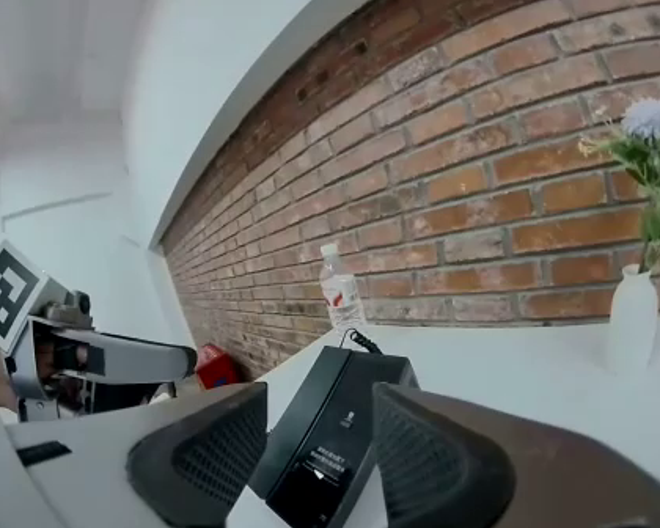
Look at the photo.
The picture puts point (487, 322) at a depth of 41 centimetres.
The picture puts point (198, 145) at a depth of 71 centimetres.
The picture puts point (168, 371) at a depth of 15 centimetres.
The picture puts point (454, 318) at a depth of 45 centimetres.
